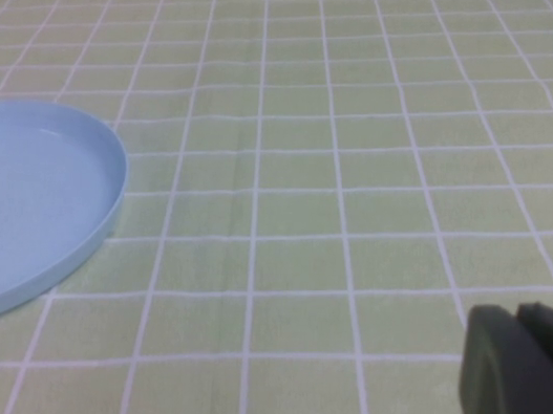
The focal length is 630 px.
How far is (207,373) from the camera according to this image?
25.7cm

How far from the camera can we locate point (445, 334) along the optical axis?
273 millimetres

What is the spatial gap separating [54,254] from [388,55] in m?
0.275

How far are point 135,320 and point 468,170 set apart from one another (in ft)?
0.662

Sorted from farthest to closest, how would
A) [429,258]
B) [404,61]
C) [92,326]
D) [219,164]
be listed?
[404,61] > [219,164] > [429,258] > [92,326]

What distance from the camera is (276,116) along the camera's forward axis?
1.311 ft

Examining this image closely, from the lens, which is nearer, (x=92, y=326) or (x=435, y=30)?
(x=92, y=326)

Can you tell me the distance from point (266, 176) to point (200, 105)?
84mm

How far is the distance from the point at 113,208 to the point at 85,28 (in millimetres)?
229

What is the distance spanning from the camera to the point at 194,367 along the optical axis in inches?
10.20

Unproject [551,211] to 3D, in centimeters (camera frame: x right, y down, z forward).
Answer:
(14.3, 0.2, 33.4)

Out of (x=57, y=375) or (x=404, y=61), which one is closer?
(x=57, y=375)

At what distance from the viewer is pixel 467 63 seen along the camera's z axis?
0.450 meters

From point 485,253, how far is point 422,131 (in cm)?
10.4

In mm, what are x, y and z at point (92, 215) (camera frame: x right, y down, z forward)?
(-96, 4, 329)

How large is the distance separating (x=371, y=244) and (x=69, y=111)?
0.639 feet

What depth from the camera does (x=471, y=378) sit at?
0.374 ft

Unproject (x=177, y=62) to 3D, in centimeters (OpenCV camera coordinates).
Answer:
(-7.0, -10.2, 45.0)

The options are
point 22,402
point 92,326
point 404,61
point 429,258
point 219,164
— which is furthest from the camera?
point 404,61

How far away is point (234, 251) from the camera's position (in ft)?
1.018

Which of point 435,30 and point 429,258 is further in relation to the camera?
point 435,30

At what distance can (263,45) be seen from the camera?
0.470 meters

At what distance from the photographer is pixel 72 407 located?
0.245 metres
